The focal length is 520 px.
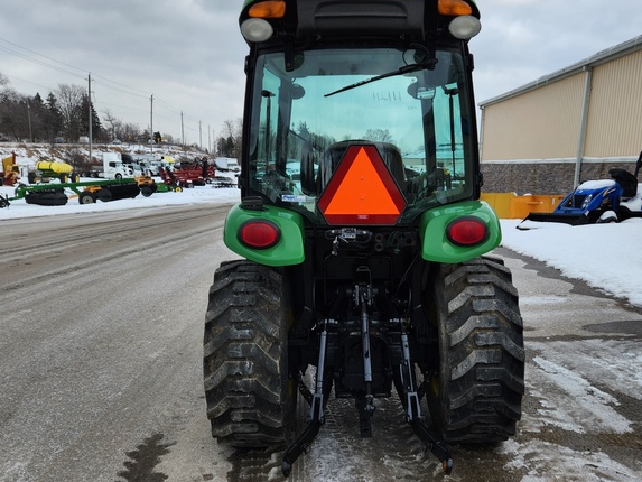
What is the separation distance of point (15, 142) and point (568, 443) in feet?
273

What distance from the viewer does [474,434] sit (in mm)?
2641

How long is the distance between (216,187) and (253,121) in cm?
4607

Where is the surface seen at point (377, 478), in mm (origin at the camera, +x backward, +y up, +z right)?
(-2530, -1177, 279)

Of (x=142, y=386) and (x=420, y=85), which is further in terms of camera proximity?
(x=142, y=386)

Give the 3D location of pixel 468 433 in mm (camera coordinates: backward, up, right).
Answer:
(-2636, -998, 769)

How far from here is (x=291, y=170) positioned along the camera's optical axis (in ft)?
9.89

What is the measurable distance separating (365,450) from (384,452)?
0.35 ft

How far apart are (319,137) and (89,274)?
21.3 ft

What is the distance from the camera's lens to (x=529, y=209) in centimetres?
1642

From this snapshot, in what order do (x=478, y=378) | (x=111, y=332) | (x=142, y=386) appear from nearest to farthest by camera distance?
1. (x=478, y=378)
2. (x=142, y=386)
3. (x=111, y=332)

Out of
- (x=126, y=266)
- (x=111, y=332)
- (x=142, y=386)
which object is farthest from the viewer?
(x=126, y=266)

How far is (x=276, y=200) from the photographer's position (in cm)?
296

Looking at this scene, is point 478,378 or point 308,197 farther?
point 308,197

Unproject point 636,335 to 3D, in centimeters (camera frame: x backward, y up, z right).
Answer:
(-499, -94, 313)

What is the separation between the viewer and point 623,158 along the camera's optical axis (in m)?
17.4

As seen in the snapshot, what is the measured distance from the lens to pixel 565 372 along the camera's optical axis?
3.99 metres

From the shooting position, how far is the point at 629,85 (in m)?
17.3

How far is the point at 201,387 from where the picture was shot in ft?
12.6

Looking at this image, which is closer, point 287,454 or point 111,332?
point 287,454

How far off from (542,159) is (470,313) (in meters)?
23.5

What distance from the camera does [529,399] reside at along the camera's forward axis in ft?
11.3

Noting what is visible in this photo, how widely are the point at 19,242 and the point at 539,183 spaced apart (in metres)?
20.6
